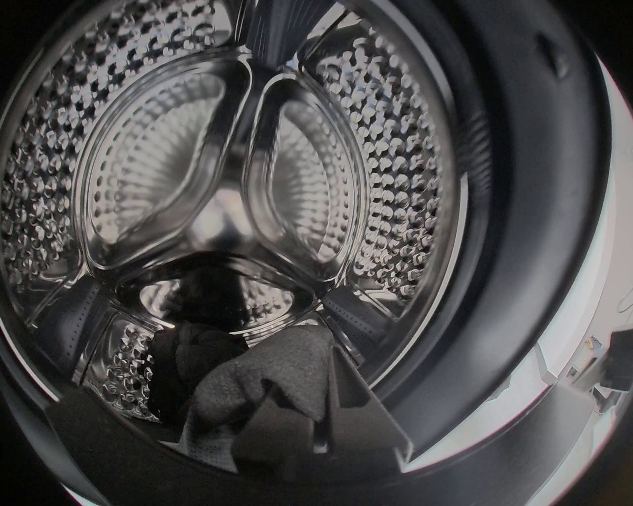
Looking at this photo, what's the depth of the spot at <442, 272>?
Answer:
Around 11.9 centimeters.
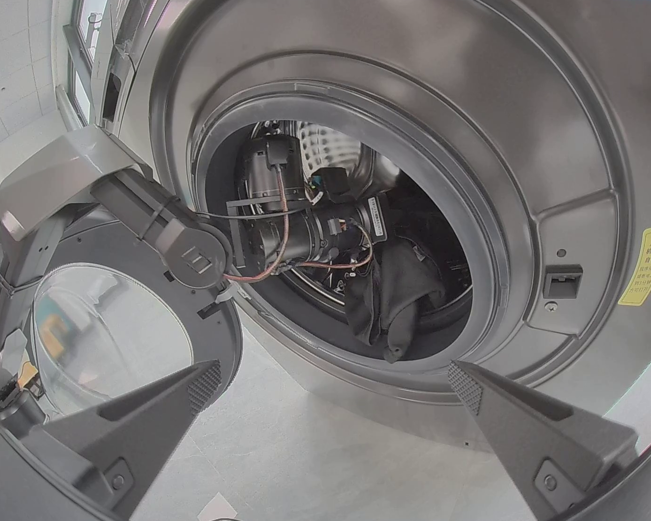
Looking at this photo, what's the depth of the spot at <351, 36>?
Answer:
Around 8.5 centimeters.
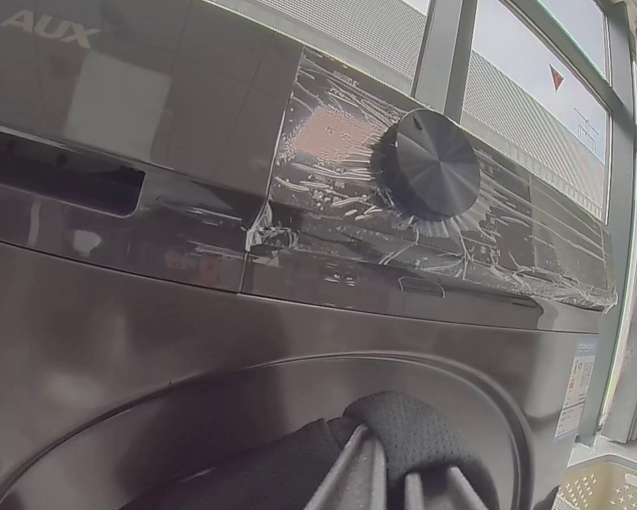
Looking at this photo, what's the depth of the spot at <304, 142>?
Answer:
Around 14.5 centimeters.
